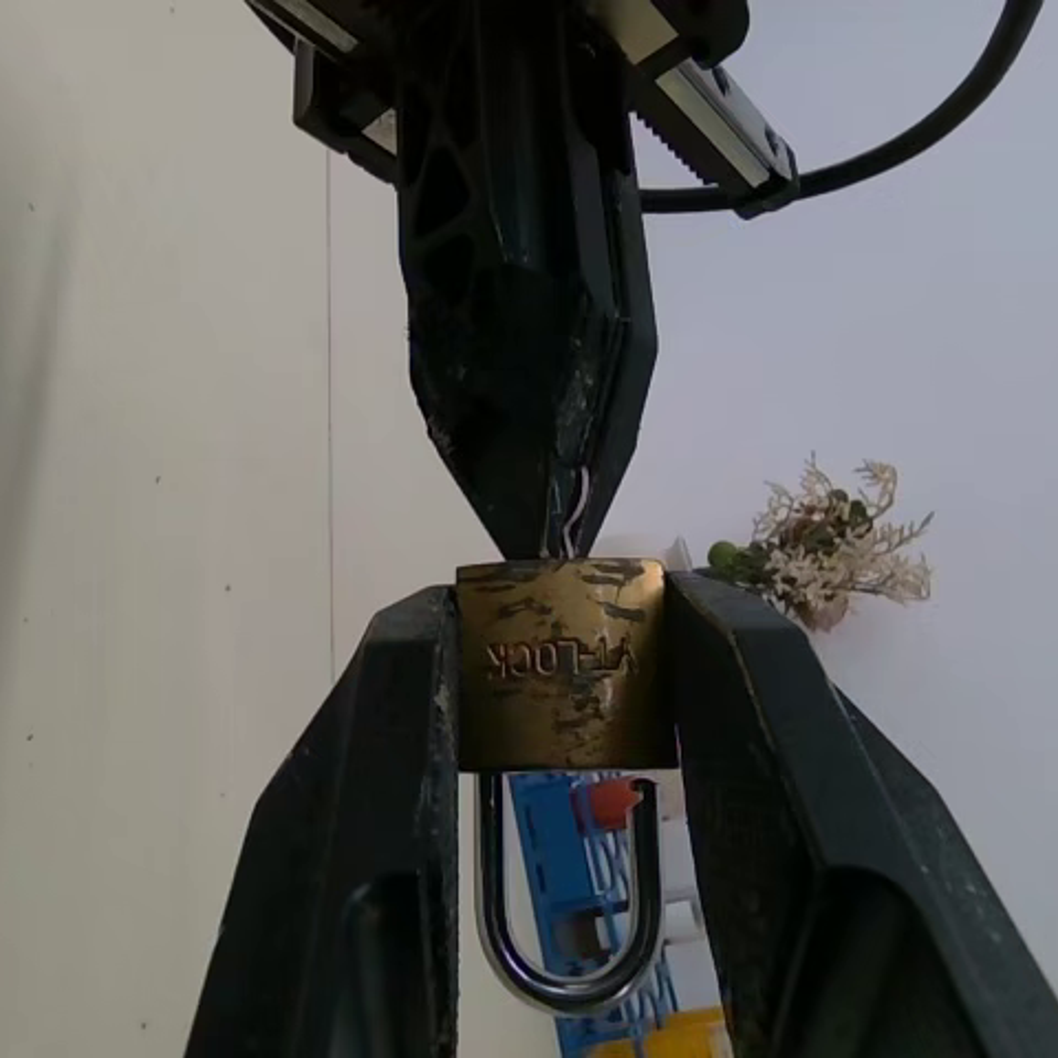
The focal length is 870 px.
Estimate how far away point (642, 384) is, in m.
0.118
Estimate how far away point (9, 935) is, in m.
0.191
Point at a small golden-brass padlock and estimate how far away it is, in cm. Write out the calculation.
Position in the image: (560, 638)
Edge pixels: (564, 562), (567, 767)
Apparent span = √((567 − 564)² + (767 − 562)²) = 205 px
Physical span ≈ 2.2 cm
Depth = focal length × physical span ÷ apparent span = 870 × 2.2 ÷ 205 = 9.3 cm
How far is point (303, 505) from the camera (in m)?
0.389
